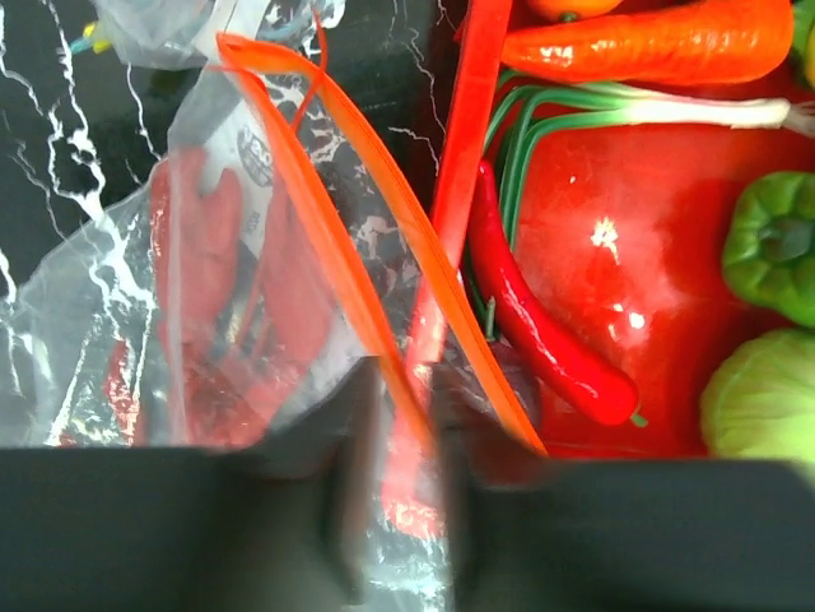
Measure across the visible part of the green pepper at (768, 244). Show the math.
Physical span ≈ 6.7 cm
Edge pixels: (768, 175), (768, 307)
Span in the image = 307 - 175 = 132 px
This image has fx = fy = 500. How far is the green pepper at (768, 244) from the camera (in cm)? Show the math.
Distance from the camera = focal length × physical span / span in the image = 500 × 6.7 / 132 = 25.4 cm
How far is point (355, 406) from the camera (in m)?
0.11
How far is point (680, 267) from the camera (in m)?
0.28
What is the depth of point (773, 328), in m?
0.28
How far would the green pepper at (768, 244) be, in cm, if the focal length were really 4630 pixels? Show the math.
Distance from the camera = focal length × physical span / span in the image = 4630 × 6.7 / 132 = 235.0 cm
